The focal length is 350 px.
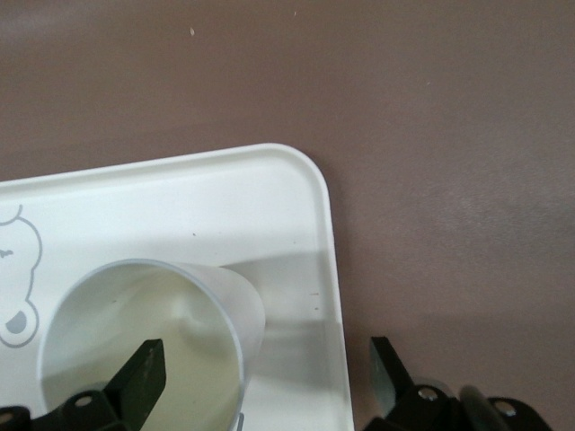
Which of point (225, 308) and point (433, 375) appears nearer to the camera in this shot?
point (225, 308)

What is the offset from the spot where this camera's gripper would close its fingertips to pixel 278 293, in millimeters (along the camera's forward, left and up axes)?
(34, -5, 16)

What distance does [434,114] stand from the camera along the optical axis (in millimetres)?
194

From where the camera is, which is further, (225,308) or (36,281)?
(36,281)

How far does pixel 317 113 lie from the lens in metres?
0.20

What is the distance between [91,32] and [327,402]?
0.27 metres

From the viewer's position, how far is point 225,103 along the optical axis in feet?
0.69

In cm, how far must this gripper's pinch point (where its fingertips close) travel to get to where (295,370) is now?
4.2

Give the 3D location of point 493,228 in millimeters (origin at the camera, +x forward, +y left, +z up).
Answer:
(186, -110, -6)

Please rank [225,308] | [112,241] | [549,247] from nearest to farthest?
[225,308], [549,247], [112,241]

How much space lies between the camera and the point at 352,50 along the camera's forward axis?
0.20 meters

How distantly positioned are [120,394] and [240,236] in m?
0.10

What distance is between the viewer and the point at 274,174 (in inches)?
7.89

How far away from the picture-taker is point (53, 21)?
232 millimetres

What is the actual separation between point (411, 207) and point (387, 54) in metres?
0.09

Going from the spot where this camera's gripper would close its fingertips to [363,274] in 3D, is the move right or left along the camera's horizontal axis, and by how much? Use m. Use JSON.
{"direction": "right", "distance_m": 0.052}

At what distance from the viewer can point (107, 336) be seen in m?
0.16

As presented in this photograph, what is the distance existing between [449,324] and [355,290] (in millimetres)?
53

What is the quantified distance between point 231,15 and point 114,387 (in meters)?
0.21

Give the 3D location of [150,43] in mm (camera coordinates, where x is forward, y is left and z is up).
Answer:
(221, 89, 111)

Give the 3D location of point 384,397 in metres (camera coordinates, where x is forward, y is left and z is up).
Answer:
(0.124, -0.034, -0.065)

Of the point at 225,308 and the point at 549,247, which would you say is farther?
the point at 549,247

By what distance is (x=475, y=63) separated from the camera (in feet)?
0.63

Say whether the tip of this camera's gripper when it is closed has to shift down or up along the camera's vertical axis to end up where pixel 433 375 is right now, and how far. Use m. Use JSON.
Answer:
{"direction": "down", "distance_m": 0.026}

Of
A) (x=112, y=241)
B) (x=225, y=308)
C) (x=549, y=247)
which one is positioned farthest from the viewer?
(x=112, y=241)

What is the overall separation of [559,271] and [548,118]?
82mm

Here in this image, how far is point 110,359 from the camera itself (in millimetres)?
162
